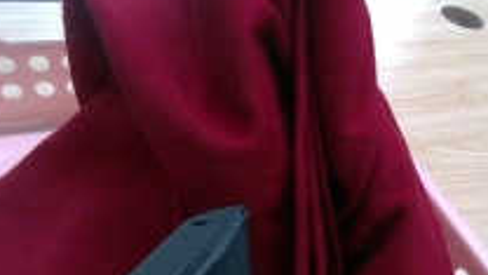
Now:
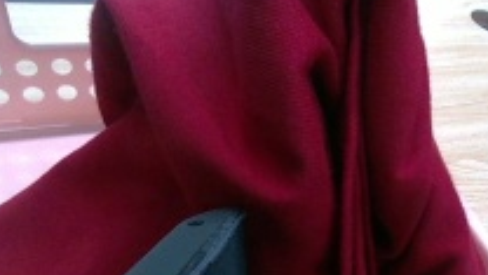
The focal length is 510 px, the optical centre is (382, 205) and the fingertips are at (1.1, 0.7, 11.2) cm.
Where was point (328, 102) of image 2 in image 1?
[280, 64]
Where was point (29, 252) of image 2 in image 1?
[12, 232]
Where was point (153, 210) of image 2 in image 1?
[132, 181]
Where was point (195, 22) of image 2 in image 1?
[160, 0]
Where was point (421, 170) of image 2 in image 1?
[369, 126]
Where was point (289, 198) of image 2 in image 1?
[243, 146]
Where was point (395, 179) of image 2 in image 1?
[345, 134]
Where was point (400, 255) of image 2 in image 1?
[355, 209]
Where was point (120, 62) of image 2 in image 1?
[93, 39]
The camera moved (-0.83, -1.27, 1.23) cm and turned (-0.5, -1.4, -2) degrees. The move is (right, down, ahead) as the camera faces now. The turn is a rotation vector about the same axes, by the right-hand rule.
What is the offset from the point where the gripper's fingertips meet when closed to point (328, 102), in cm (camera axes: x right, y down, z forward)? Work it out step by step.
Same point in image 1: (280, 64)
Lens distortion: small
Corrected for the turn = (280, 64) rotated by (0.5, 1.4, 2) degrees = (298, 57)
Disparity in y = 57 - 102 = -45 px
Pixels from centre = 57 - 205 = -148 px
Depth = (focal length × move down - pixels from centre × move ahead) / disparity = (510 × (-1.27) - (-148) × 1.23) / (-45) = (-647.7 - (-182.04)) / (-45) = -465.66 / (-45) = 10.3 cm
Right of the camera = (x - centre x) × depth / focal length = (328 - 382) × 10.3 / 510 = -1.1 cm
Down from the camera = (y - centre y) × depth / focal length = (102 - 205) × 10.3 / 510 = -2.1 cm
Offset = (right, down, depth) - fingertips = (-1.1, -2.1, 10.3) - (1.1, 0.7, 11.2) = (-2.2, -2.8, -0.9) cm
Is that point where the fingertips would close? no
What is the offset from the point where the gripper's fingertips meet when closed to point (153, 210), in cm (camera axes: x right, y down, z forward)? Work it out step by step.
Same point in image 1: (132, 181)
Lens distortion: small
Corrected for the turn = (132, 181) rotated by (0.5, 1.4, 2) degrees = (148, 168)
Disparity in y = 168 - 210 = -42 px
Pixels from centre = 168 - 205 = -37 px
Depth = (focal length × move down - pixels from centre × move ahead) / disparity = (510 × (-1.27) - (-37) × 1.23) / (-42) = (-647.7 - (-45.51)) / (-42) = -602.19 / (-42) = 14.3 cm
Right of the camera = (x - centre x) × depth / focal length = (153 - 382) × 14.3 / 510 = -6.4 cm
Down from the camera = (y - centre y) × depth / focal length = (210 - 205) × 14.3 / 510 = 0.1 cm
Offset = (right, down, depth) - fingertips = (-6.4, 0.1, 14.3) - (1.1, 0.7, 11.2) = (-7.5, -0.6, 3.1) cm
Is that point where the fingertips would close? no
